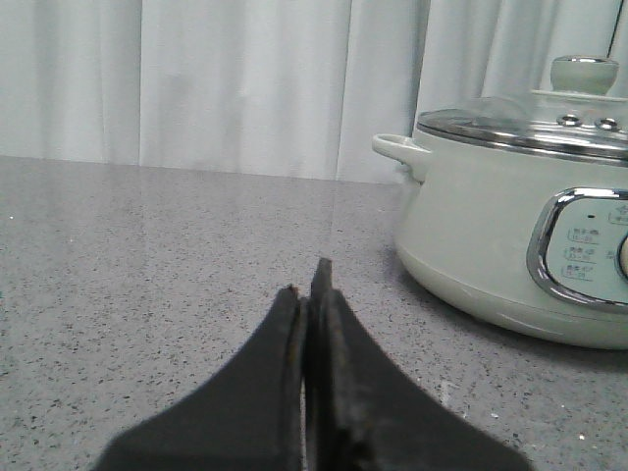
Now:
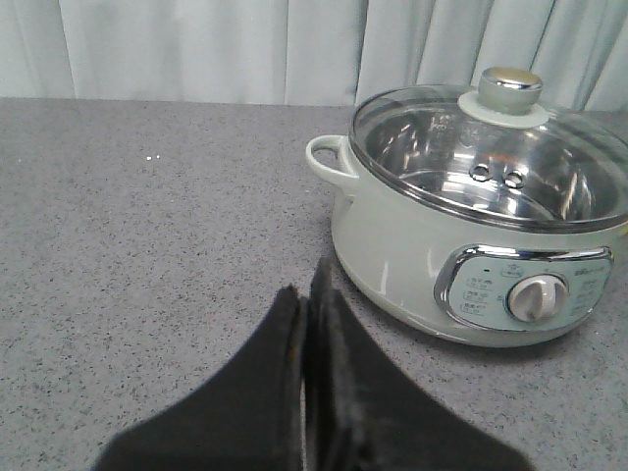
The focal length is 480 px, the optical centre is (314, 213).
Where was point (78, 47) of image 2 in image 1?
[150, 118]
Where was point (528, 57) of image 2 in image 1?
hidden
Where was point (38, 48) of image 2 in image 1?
[115, 117]
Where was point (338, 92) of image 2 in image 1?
[388, 170]
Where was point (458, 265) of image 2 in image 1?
[556, 213]
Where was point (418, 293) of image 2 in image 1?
[507, 266]
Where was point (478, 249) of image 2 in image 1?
[578, 193]
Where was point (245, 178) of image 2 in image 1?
[299, 219]
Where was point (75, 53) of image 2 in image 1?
[146, 123]
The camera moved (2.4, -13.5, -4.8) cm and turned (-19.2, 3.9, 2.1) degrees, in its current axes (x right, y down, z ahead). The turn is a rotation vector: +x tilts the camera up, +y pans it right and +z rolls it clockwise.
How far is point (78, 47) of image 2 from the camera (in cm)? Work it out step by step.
Match in image 1: (150, 118)
Lens distortion: small
Without the rotation = (150, 118) rotated by (19.2, -3.9, -2.1) degrees = (79, -66)
Disparity in y = -66 − 47 = -113 px
Pixels from centre = -66 − 213 = -279 px
Depth = (focal length × move down − pixels from centre × move ahead) / disparity = (480 × (-13.5) − (-279) × (-4.8)) / (-113) = (-6480 − 1339.2) / (-113) = -7819.2 / (-113) = 69.2 cm
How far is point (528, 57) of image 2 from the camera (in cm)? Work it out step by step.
Match in image 1: hidden, so can't triangulate
Estimated depth ≈ 77.8 cm
